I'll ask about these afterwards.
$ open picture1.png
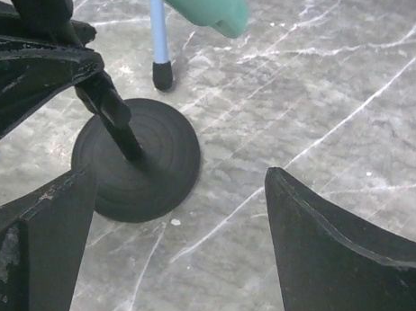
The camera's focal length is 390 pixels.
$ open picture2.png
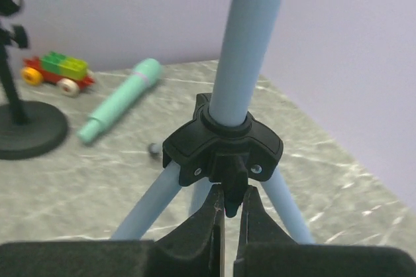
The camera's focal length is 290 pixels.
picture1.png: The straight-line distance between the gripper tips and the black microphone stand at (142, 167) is 189 millimetres.
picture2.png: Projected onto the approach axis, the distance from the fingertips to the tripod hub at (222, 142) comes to 13 millimetres.
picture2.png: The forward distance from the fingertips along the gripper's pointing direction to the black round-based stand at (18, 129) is 203 millimetres.
